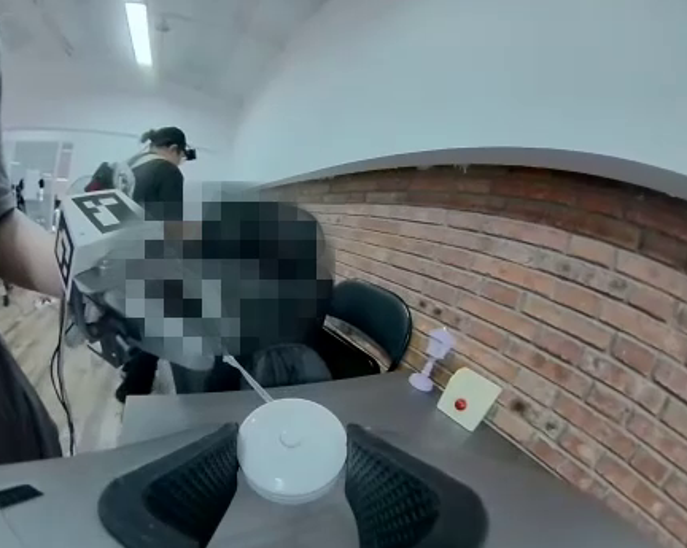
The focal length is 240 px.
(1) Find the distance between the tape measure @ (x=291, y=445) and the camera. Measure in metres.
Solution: 0.087 m from the camera.
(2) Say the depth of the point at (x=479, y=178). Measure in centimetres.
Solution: 72.1 cm.
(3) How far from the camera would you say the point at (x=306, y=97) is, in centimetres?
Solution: Its depth is about 145.0 cm.
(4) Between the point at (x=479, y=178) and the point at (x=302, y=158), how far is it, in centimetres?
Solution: Estimated: 101.3 cm.
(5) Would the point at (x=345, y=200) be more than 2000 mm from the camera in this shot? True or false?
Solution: false
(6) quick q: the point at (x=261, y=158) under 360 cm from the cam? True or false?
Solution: true
